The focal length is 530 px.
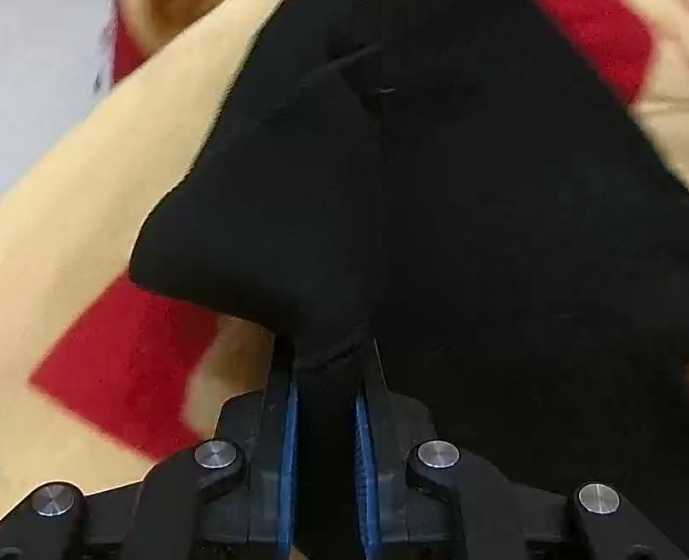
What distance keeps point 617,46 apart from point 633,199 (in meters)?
0.100

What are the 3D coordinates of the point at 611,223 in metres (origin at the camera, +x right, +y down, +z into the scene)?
(0.129, -0.025, 0.229)

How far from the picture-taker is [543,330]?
189 mm

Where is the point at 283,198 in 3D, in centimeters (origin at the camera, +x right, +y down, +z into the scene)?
(-1.5, -2.0, 12.8)

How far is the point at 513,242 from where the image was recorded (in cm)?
19.9

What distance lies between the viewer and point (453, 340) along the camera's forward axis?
178 millimetres

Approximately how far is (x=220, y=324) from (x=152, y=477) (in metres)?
0.088

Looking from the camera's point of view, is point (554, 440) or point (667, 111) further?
point (667, 111)

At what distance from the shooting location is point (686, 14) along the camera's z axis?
14.00 inches

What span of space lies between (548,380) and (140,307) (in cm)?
14.4

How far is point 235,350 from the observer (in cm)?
15.7

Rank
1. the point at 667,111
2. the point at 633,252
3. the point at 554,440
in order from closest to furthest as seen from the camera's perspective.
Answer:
the point at 554,440 → the point at 633,252 → the point at 667,111

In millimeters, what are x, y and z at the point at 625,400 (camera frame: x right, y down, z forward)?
(115, 52, 191)

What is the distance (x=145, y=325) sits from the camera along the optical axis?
148mm

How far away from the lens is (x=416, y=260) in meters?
0.182

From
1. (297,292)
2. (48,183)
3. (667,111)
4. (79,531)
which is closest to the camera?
(79,531)

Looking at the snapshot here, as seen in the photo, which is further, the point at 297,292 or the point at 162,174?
the point at 162,174

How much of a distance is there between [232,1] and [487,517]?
22.8 centimetres

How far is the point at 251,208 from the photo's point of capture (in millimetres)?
124

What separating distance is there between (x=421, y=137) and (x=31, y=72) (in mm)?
773

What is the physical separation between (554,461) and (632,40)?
24.8cm

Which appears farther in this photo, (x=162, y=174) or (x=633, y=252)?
(x=633, y=252)

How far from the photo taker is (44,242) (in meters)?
0.142
